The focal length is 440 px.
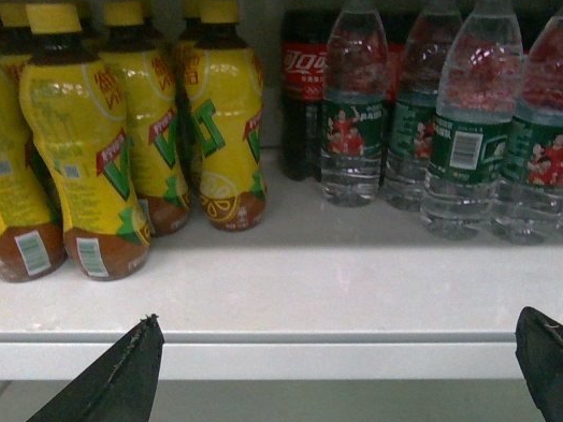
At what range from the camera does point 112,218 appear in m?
0.338

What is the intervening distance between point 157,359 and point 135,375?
0.049 feet

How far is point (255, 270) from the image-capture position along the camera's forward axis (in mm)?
375

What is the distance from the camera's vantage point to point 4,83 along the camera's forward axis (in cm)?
31.5

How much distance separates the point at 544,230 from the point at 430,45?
20.1 cm

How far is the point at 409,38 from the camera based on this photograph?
410 millimetres

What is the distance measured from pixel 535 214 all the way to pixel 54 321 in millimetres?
414

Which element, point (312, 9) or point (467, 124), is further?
point (312, 9)

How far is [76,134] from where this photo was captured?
0.988ft

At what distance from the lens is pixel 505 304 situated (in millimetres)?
329

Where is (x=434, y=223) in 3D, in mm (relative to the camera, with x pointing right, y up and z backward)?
(149, -13, -416)

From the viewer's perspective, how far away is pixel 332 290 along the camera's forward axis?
351 millimetres

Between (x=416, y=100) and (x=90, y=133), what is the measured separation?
28.7 centimetres

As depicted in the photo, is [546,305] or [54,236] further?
[54,236]

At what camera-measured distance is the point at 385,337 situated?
308 millimetres

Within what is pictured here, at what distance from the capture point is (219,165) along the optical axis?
1.298 feet

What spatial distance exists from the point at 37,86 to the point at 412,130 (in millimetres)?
318

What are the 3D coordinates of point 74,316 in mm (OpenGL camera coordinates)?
(-156, -80, -325)

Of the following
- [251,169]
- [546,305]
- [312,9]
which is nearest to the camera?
[546,305]

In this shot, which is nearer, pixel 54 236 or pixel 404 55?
pixel 54 236

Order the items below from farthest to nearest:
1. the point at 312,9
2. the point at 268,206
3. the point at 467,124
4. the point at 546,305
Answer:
the point at 312,9, the point at 268,206, the point at 467,124, the point at 546,305

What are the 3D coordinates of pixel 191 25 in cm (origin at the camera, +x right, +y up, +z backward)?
(-7.7, 15.9, -38.3)

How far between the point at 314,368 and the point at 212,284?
111 mm
